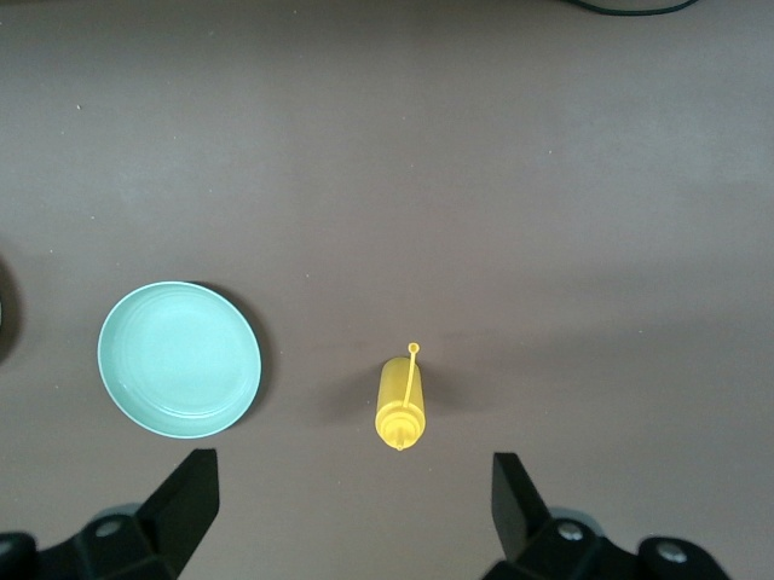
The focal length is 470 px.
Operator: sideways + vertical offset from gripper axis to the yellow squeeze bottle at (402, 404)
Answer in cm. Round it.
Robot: right by 2 centimetres / down by 7 centimetres
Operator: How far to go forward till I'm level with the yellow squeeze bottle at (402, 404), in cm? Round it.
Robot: 26 centimetres
